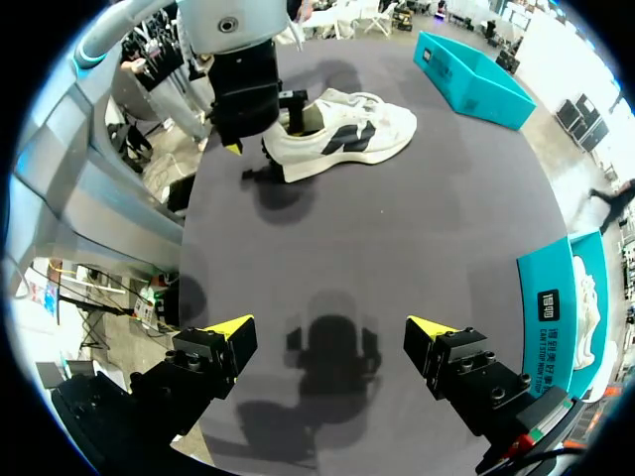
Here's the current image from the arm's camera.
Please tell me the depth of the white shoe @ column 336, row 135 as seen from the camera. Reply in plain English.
The range from the camera to the white shoe @ column 336, row 135 is 285 mm.
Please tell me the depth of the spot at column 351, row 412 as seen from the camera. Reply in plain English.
The range from the camera to the spot at column 351, row 412 is 238 mm.
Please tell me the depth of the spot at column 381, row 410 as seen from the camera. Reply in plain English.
The range from the camera to the spot at column 381, row 410 is 237 mm.
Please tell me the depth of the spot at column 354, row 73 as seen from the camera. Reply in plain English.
The range from the camera to the spot at column 354, row 73 is 463 mm.
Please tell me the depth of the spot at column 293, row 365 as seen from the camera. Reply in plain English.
The range from the camera to the spot at column 293, row 365 is 263 mm.
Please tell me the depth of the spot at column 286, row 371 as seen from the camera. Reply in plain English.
The range from the camera to the spot at column 286, row 371 is 260 mm.
